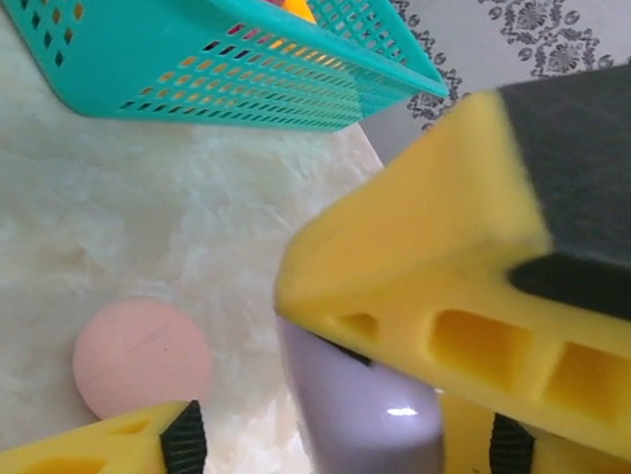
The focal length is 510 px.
Which is closer to where the photo was taken from, pixel (377, 341) or pixel (141, 212)? pixel (377, 341)
the depth at pixel (165, 453)? In inches, please. Digits only. 3.0
i need the depth for pixel (262, 224)
In inches, please. Digits only. 12.1
depth from camera for pixel (48, 59)
In inches, please. Digits only. 9.0
Please give distance of pixel (141, 212) from pixel (48, 59). In inches, please. Digits only. 3.0
Give the 3D distance separating pixel (322, 220) and pixel (262, 224). In inches, please. Digits only. 9.3
